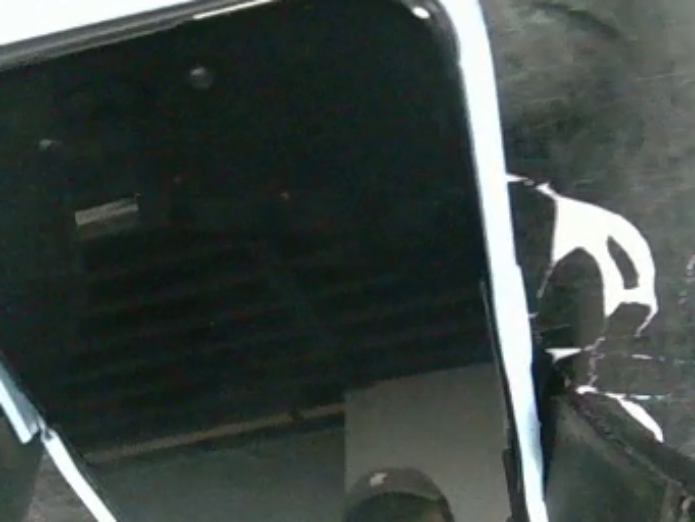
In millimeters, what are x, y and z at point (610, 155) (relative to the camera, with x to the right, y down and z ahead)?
(35, -14, 118)

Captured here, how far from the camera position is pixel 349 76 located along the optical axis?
0.322 feet

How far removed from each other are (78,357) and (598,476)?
73mm

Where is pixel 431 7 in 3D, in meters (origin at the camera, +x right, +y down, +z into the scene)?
(0.009, -0.026, 0.093)

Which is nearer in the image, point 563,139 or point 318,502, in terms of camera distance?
point 563,139

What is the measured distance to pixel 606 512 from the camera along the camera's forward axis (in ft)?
0.373

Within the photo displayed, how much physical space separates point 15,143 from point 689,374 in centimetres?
10.9

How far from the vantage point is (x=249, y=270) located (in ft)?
0.376

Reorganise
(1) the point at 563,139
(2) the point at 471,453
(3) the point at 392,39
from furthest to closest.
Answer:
(2) the point at 471,453
(1) the point at 563,139
(3) the point at 392,39

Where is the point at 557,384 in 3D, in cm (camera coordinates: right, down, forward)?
(3.4, 2.0, 14.5)

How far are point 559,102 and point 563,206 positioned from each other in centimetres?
1.6

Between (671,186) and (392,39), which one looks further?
(671,186)

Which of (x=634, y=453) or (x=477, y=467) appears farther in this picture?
(x=477, y=467)

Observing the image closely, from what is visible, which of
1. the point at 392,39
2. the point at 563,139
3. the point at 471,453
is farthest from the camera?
the point at 471,453

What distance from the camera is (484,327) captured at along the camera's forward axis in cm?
12.2

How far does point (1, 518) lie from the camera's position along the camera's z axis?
0.424ft

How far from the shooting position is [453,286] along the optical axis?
117mm

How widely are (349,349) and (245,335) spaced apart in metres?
0.015

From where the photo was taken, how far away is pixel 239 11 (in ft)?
0.306

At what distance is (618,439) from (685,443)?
1.93 inches

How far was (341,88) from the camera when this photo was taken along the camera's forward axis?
0.099 meters

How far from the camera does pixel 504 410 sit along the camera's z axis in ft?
0.438
